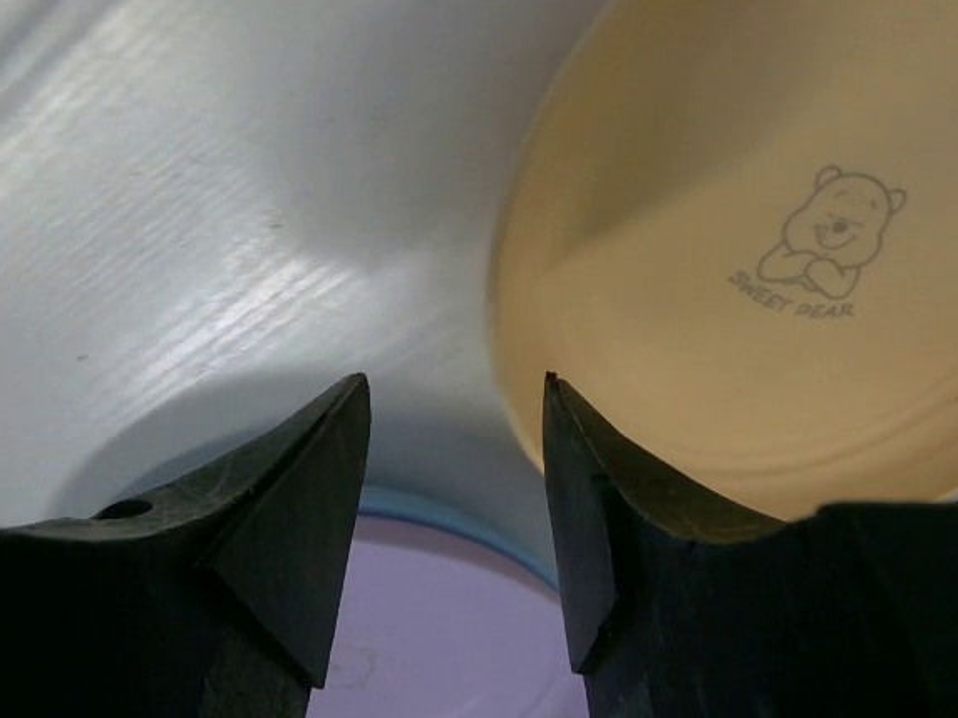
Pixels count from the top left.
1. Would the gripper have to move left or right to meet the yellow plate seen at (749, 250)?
From what I can see, right.
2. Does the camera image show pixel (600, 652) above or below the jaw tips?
In the camera image, pixel (600, 652) is below the jaw tips.
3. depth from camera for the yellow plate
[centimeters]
Around 18.7 centimetres.
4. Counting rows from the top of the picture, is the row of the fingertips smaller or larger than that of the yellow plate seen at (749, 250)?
The row number is larger for the fingertips.
